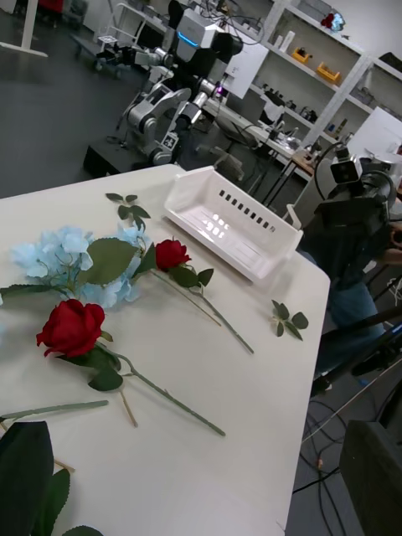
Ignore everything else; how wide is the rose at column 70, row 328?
Around 7.3 cm.
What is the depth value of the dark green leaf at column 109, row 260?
Around 52.8 cm.
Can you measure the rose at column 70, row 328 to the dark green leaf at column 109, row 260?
Around 13.4 cm.
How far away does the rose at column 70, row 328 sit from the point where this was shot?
Around 43.5 cm.
